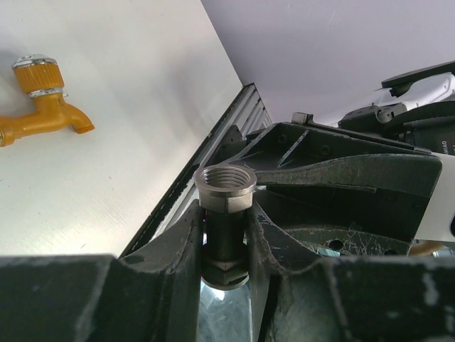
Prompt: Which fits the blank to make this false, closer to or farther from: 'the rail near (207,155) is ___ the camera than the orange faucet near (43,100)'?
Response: closer to

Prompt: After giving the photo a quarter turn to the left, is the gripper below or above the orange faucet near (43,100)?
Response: above

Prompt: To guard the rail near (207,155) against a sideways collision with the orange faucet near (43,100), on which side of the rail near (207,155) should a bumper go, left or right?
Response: left

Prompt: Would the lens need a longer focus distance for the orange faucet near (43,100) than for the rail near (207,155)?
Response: no

